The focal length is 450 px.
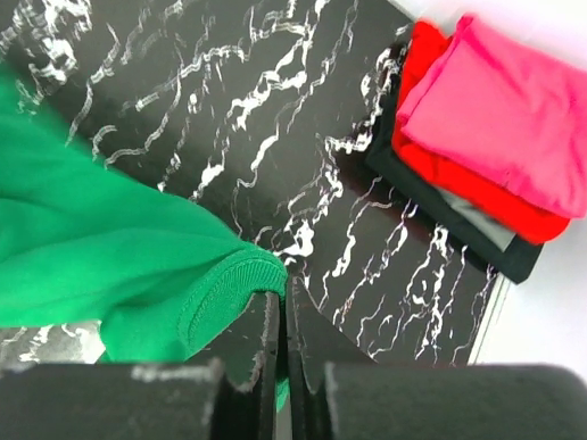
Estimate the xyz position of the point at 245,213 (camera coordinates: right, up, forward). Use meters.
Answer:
(-0.052, 0.007, 0.480)

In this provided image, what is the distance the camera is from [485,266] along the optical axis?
0.584 metres

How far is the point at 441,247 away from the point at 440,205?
0.196ft

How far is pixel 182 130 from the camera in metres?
0.471

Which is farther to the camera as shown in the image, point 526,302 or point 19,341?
point 526,302

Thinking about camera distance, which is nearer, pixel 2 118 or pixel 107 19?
pixel 2 118

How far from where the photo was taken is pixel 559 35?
53.4cm

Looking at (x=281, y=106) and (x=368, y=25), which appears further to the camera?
(x=368, y=25)

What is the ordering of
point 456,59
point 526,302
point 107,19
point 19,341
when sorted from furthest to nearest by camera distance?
point 526,302 → point 456,59 → point 107,19 → point 19,341

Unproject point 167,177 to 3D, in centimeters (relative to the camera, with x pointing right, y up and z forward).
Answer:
(-12.9, 4.3, 45.7)

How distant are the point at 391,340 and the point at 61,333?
34.9 cm

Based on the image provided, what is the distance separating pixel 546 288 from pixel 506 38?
317 mm

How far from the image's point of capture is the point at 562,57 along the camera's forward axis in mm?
558

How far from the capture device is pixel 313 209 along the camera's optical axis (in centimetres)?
50.9

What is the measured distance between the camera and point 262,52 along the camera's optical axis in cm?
51.9

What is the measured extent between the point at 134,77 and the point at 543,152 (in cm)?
43.4

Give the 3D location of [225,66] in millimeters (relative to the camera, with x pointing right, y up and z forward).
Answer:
(-76, 172, 501)

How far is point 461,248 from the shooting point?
574mm

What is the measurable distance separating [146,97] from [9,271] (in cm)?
21.4

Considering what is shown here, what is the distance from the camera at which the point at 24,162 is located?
1.324ft

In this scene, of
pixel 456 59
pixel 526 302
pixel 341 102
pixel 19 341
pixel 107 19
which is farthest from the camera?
pixel 526 302

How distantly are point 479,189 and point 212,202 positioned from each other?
294 mm

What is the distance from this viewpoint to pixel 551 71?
1.645 feet
